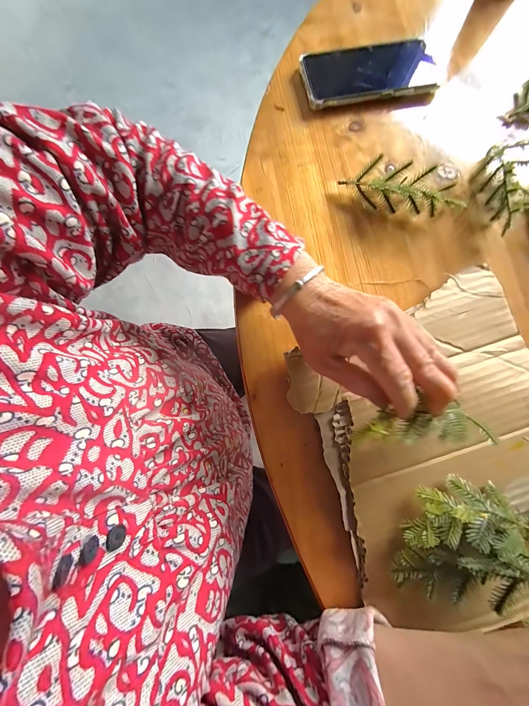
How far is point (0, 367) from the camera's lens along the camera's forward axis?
0.13 meters

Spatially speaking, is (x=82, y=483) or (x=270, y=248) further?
(x=270, y=248)

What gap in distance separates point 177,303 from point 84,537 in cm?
99.2

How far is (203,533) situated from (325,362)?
16.0 cm

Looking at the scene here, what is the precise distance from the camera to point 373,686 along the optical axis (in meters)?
0.16

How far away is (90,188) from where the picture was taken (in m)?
0.17

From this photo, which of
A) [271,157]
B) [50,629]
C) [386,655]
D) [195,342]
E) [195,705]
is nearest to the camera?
[50,629]

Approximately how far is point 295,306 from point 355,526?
0.657ft

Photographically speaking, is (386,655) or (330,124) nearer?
(386,655)

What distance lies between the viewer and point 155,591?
0.16 meters

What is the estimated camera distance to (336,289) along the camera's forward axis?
19.8cm

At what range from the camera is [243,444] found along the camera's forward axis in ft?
1.06

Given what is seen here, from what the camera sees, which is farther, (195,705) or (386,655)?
(386,655)

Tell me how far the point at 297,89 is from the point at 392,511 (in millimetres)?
490

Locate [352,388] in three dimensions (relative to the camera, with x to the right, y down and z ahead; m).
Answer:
(0.067, 0.027, 0.195)

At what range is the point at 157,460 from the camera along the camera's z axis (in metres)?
0.20

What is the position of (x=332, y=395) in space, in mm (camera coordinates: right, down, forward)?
(64, 40, 241)

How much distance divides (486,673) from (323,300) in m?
0.25

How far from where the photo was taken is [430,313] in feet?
0.85

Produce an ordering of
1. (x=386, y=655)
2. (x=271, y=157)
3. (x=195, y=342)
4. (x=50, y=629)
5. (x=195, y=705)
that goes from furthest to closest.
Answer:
(x=195, y=342)
(x=271, y=157)
(x=386, y=655)
(x=195, y=705)
(x=50, y=629)

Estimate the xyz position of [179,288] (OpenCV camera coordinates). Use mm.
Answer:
(-344, -259, 1036)

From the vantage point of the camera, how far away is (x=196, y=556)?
0.602ft

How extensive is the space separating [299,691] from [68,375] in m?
0.27
